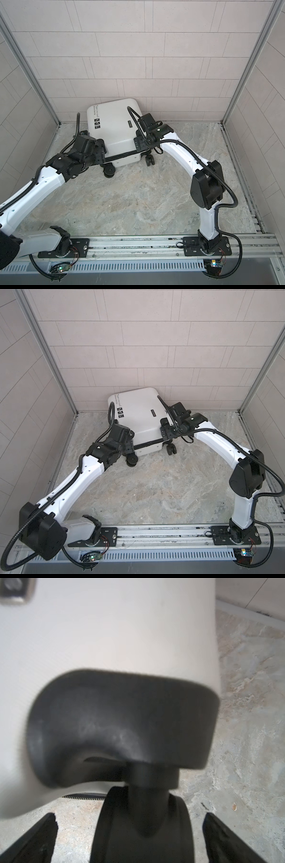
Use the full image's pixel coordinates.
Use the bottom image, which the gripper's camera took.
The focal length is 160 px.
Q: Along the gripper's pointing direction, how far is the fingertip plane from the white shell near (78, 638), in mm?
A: Approx. 8 millimetres
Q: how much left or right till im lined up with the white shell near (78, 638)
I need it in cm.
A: Left 1.7 centimetres
